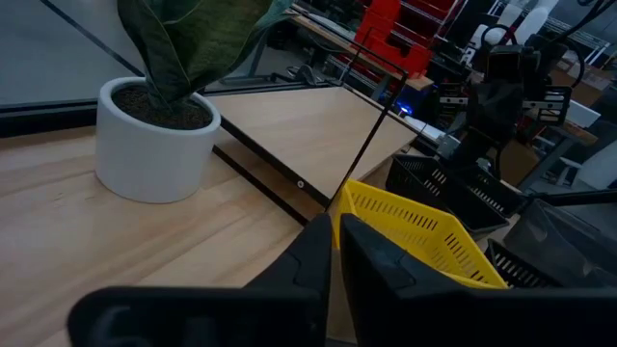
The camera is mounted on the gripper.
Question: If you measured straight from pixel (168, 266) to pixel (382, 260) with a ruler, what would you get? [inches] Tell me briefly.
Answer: Estimated: 7.8 inches.

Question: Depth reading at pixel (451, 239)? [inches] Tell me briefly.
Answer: I'd say 14.1 inches.

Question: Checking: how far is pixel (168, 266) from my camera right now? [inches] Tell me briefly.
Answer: That's 8.8 inches.

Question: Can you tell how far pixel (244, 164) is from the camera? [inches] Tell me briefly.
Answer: About 14.6 inches from the camera.

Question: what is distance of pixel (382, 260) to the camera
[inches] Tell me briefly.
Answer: Its depth is about 2.8 inches.

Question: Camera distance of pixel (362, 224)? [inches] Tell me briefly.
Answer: Close to 3.7 inches.

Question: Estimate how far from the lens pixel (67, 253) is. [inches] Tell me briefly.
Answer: It's roughly 7.9 inches from the lens.

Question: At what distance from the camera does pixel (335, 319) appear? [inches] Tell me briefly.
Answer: 9.8 inches from the camera.

